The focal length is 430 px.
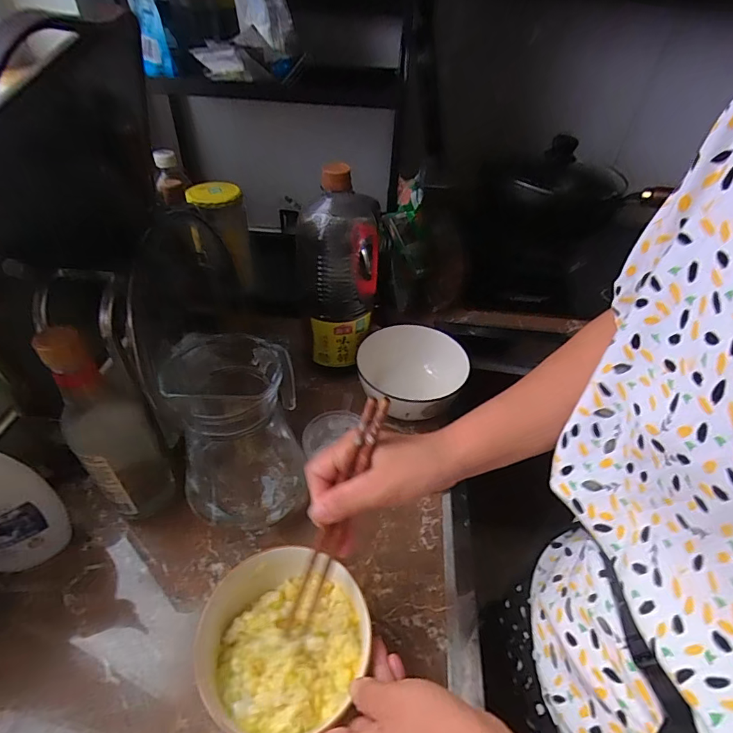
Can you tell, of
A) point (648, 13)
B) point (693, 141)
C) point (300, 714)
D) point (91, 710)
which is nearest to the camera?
point (300, 714)

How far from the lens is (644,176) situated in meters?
1.114

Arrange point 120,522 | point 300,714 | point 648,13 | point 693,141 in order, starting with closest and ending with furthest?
point 300,714 < point 120,522 < point 648,13 < point 693,141

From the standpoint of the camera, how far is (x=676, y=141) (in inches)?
42.99

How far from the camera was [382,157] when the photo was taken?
2.780ft

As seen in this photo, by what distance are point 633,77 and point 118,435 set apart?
1.264 metres

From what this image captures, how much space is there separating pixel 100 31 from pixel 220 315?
37.2cm

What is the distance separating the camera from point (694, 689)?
0.667 ft

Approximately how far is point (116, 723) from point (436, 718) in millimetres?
282

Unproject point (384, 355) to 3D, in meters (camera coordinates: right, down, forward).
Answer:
(0.026, -0.016, 0.636)

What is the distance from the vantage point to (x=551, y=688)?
0.305m

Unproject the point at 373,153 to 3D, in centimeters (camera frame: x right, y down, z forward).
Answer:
(1.3, -40.5, 82.5)

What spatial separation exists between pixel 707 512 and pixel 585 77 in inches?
42.44

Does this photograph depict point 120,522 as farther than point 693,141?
No

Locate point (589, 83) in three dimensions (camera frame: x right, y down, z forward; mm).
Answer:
(502, -636, 975)

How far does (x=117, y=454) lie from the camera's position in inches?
16.57

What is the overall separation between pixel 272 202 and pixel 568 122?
70.9 cm

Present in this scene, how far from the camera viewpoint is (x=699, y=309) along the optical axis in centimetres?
21.9

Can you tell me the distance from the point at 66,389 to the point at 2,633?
0.813ft

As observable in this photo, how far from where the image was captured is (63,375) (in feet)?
1.161

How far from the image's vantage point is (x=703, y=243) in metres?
0.216

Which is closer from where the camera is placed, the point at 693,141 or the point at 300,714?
the point at 300,714

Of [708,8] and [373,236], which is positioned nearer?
[373,236]
